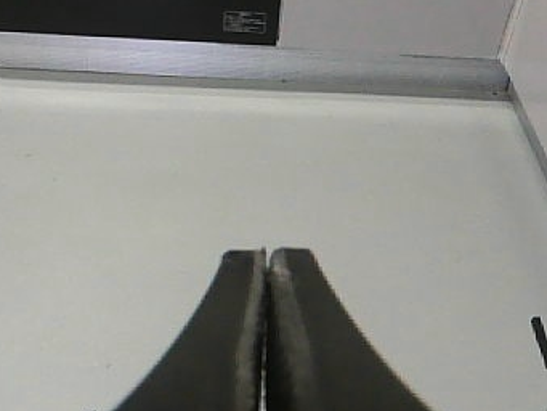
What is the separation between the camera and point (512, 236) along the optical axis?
1.49 m

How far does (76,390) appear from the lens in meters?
1.15

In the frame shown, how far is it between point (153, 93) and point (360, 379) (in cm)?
162.8

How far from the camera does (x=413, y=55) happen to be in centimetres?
168.3

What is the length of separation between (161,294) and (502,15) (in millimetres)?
909

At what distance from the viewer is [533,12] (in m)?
1.53

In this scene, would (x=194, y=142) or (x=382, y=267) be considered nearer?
(x=382, y=267)

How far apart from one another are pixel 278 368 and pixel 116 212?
4.367 feet

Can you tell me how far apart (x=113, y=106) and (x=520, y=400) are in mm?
942

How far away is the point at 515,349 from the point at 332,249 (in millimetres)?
328

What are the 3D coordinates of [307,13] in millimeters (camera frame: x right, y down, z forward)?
(70, -395, 1601)

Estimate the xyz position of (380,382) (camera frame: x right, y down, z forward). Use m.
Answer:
(0.011, 0.018, 0.085)

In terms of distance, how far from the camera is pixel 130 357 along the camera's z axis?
3.901 ft

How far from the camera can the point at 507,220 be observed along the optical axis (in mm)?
1517

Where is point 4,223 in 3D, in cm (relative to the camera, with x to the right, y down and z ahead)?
(-45.8, 3.0, 136.3)

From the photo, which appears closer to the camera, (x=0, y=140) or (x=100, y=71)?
(x=0, y=140)

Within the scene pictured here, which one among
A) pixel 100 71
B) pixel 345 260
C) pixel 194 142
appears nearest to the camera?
pixel 345 260

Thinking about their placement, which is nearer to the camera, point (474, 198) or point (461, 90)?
point (474, 198)

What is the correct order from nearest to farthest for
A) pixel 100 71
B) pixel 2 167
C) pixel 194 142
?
pixel 2 167 → pixel 194 142 → pixel 100 71

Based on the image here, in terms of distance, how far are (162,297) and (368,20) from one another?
2.395 feet

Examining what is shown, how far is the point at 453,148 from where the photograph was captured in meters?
1.61

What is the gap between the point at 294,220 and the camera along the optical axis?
142.1 cm

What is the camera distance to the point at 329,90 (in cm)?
173.5
